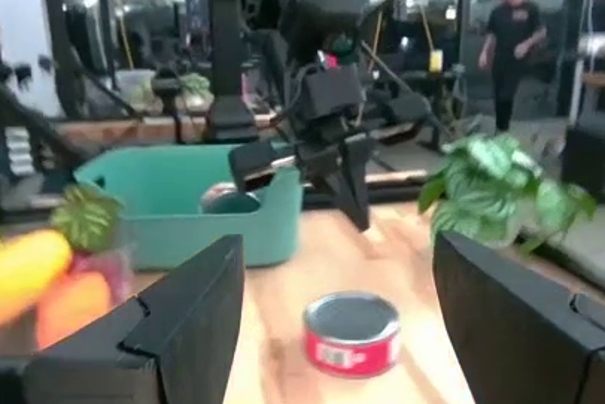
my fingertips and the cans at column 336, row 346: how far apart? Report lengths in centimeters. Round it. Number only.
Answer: 30
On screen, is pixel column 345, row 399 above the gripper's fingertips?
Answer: no
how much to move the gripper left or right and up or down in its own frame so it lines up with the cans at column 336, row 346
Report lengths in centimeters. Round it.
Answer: 2 right / 21 down
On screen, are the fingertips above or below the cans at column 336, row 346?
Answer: above
